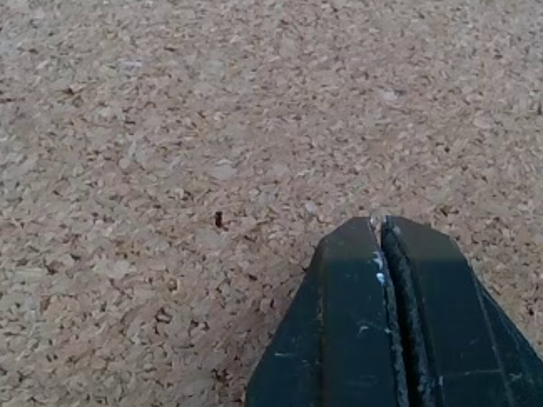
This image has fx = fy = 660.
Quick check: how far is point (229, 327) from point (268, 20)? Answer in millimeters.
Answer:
71 millimeters.
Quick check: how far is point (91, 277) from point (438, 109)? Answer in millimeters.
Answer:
73 millimeters.
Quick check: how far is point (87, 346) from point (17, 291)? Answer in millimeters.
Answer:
14 millimeters.
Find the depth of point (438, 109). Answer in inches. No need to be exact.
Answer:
5 inches.
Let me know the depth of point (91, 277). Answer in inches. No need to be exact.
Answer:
4 inches.
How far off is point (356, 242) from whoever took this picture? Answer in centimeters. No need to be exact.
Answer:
9 centimeters.
